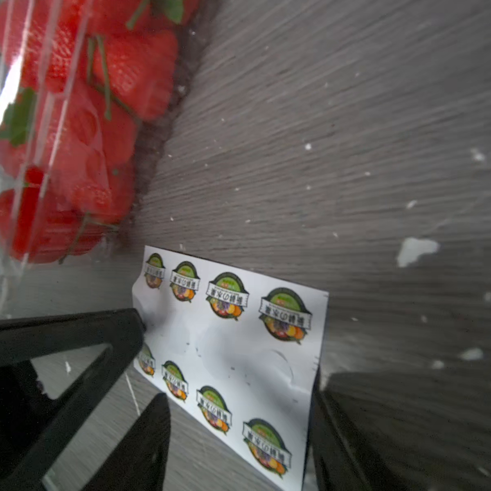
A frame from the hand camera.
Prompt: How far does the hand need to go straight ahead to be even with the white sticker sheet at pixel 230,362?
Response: 24 mm.

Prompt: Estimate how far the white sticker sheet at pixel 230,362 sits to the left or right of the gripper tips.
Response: Left by 8 mm.

